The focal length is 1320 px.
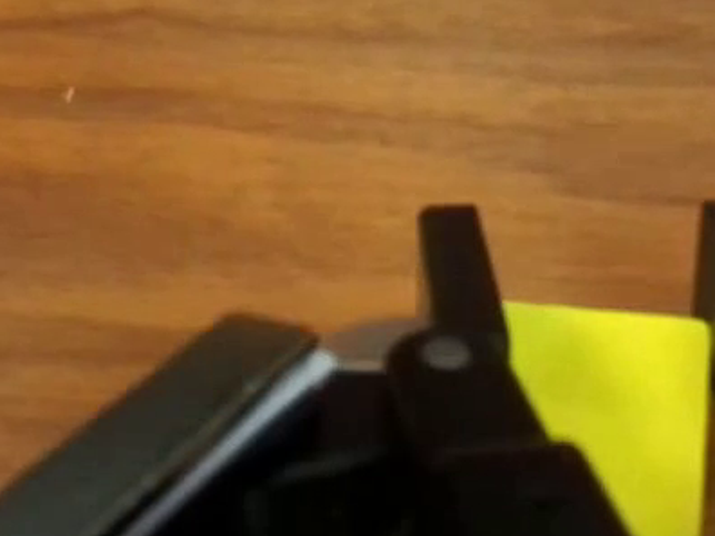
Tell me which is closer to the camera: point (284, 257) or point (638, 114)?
point (638, 114)

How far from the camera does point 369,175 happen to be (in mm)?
223

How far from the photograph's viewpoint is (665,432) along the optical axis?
164 mm

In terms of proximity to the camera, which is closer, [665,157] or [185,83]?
[665,157]

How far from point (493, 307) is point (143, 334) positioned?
4.39 inches

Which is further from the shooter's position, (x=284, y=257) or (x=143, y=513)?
(x=284, y=257)

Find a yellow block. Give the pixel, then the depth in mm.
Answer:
(623, 397), 166 mm

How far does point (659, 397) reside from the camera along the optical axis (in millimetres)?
165

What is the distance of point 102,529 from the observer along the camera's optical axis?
10.2 cm

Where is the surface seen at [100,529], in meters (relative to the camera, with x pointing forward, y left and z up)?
(0.102, 0.019, -0.019)

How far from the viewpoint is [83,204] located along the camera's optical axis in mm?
243

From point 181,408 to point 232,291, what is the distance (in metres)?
0.12

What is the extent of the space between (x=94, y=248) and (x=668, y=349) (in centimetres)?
11.6

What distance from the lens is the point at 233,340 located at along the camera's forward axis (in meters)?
0.13

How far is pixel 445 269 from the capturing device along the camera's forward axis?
0.15 metres

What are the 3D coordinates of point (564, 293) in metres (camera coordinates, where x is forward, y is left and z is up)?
(0.210, -0.033, -0.004)

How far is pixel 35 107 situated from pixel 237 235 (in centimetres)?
4.9

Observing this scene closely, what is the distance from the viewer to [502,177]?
214 millimetres
